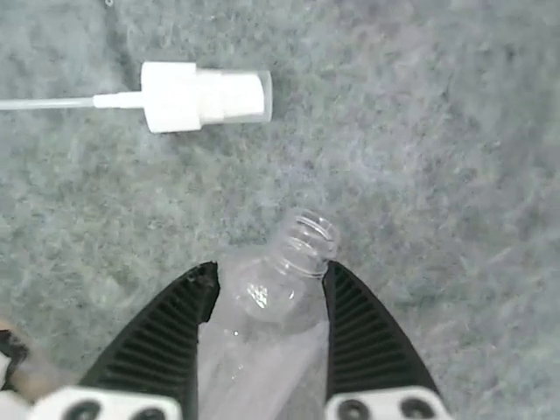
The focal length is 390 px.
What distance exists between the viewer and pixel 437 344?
0.20 meters

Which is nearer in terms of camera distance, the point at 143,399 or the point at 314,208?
the point at 143,399

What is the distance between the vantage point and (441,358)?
19.9cm

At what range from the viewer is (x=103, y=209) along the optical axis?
161 mm

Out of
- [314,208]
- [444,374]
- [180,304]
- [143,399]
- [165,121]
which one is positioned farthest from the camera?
[444,374]

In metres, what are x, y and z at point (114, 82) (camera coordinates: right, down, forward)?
(-0.065, -0.048, 0.148)

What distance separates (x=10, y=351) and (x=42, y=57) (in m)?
0.13

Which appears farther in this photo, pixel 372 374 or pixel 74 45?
pixel 74 45

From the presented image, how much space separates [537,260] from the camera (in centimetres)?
18.6

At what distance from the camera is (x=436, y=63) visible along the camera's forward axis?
15.5cm

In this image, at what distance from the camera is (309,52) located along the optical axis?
15.0cm

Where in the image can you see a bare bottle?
(278, 302)

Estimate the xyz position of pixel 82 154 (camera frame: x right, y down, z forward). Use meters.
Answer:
(-0.080, -0.022, 0.154)

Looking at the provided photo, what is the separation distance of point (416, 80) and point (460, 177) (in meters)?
0.05

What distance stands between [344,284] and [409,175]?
0.07m

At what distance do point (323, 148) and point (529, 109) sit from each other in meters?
0.09

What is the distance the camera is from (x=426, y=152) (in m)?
0.17

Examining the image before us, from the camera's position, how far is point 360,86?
156mm
